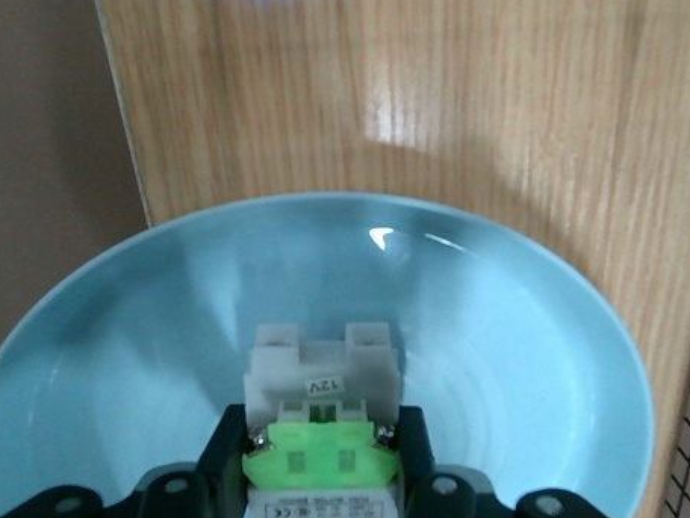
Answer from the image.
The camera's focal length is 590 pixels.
How far away from the viewer does the plate sit? Answer in a sentence.
The camera is 15.4 cm from the plate.

The green block, length end to end? Tell me briefly.
close to 3.5 cm

Distance of the green block from the lens? Tell me briefly.
Maybe 13.5 cm.

